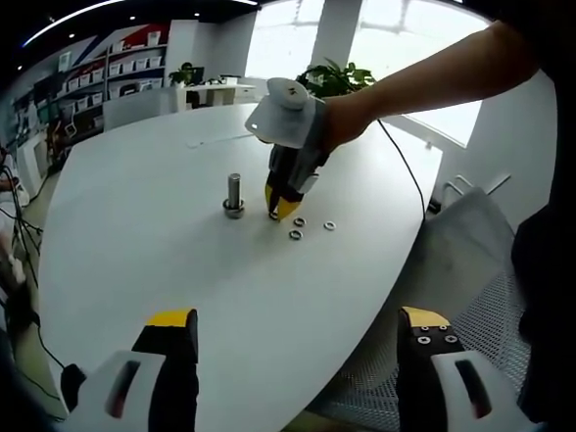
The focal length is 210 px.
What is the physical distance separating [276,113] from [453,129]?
8.302 ft

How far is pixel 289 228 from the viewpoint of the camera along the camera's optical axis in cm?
31.3

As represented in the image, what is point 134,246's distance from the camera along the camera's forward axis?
231 millimetres

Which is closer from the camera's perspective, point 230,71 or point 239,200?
point 239,200

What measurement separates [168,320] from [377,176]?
0.590 meters

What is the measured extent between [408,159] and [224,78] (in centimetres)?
298.6

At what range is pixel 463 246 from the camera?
0.830ft

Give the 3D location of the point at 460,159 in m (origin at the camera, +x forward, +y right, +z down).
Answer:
(1.674, 1.948, -0.664)

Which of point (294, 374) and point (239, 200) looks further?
point (239, 200)

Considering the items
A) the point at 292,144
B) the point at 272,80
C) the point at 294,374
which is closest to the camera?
the point at 294,374

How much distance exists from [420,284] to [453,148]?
7.751 ft

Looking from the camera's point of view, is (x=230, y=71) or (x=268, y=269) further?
(x=230, y=71)

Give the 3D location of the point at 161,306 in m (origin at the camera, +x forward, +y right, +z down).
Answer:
(0.178, -0.138, 0.096)

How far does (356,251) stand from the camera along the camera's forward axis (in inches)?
11.71

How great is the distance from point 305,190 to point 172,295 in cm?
21.2

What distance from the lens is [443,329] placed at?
0.069 meters

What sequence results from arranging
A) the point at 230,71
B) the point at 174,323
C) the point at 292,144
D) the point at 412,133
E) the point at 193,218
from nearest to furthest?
the point at 174,323
the point at 292,144
the point at 193,218
the point at 412,133
the point at 230,71

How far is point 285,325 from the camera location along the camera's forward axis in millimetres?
192

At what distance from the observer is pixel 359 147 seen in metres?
0.762

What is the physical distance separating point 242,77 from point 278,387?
3.992 meters

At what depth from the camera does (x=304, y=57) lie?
7.643ft

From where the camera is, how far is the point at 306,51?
2260 mm

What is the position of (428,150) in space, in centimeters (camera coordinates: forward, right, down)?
(122.2, 103.5, -49.5)
